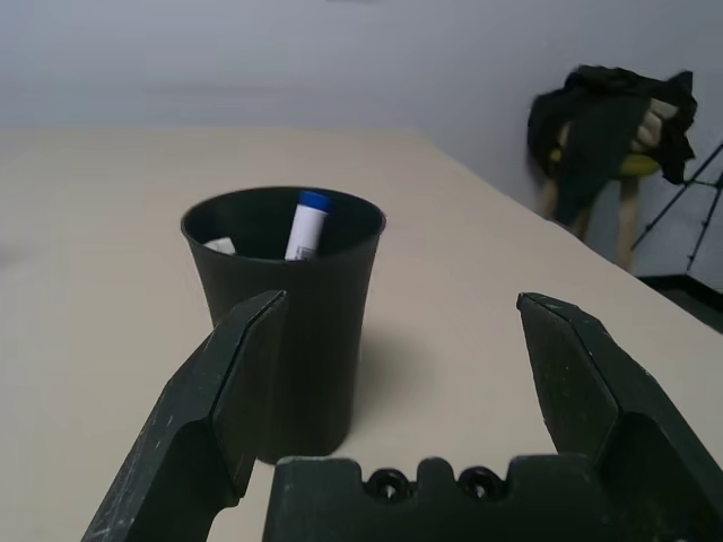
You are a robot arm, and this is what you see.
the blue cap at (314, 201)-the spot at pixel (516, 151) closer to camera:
blue cap at (314, 201)
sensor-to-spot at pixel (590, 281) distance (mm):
412
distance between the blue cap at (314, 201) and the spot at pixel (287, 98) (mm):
1322
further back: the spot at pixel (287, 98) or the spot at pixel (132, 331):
spot at pixel (287, 98)
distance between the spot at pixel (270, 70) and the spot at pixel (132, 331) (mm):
1261
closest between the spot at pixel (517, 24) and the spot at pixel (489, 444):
spot at pixel (489, 444)
